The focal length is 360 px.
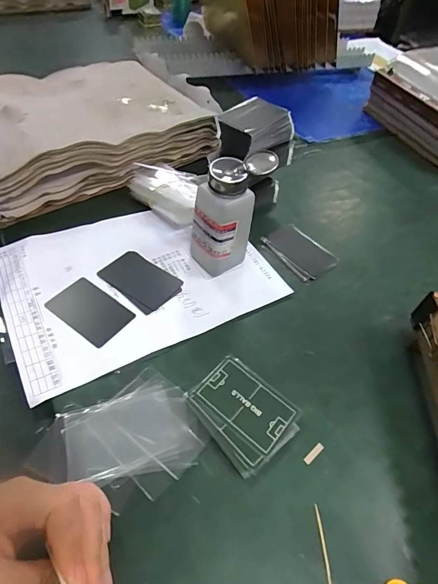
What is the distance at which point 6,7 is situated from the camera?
104.1 centimetres

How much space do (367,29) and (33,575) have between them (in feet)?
5.072

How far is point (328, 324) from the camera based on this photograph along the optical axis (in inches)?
15.73

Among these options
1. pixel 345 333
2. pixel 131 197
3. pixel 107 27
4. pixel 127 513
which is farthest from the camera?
pixel 107 27

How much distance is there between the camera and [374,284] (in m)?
0.447

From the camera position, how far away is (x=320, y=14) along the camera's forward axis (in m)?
0.747

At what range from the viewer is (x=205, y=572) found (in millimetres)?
258

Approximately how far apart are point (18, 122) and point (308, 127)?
1.641 feet

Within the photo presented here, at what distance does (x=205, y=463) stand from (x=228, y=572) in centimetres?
7.4

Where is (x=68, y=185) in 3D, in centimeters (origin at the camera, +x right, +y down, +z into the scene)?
(-20.1, -14.2, 48.1)

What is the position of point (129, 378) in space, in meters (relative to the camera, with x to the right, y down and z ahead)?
(-0.085, 0.082, 0.340)

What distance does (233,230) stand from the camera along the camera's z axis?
1.278ft

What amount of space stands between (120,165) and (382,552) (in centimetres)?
51.5

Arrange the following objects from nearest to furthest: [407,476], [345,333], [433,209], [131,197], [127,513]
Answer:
1. [127,513]
2. [407,476]
3. [345,333]
4. [131,197]
5. [433,209]

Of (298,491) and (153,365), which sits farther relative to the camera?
(153,365)

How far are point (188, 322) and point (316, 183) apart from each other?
33.4 centimetres

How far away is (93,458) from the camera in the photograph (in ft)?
0.960

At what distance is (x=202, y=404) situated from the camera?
327 mm

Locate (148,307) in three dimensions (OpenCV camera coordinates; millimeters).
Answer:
(-78, 17, 396)

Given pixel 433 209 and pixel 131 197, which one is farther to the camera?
pixel 433 209

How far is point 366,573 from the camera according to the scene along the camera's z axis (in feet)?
0.872

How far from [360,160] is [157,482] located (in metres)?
0.619
